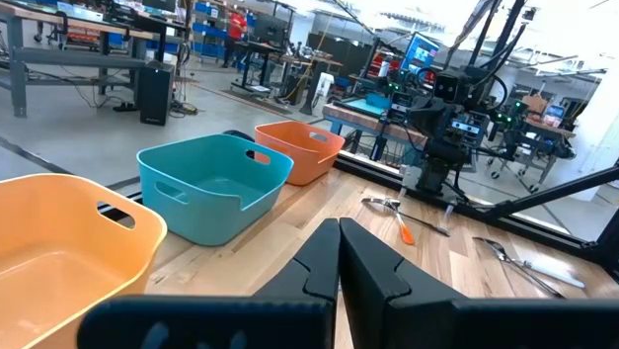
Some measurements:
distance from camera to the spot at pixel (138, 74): 129.1 inches
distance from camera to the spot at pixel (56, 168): 82.2 inches
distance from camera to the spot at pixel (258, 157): 21.8 inches
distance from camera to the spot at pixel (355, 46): 186.0 inches
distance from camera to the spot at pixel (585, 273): 23.0 inches
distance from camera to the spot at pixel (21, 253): 11.2 inches
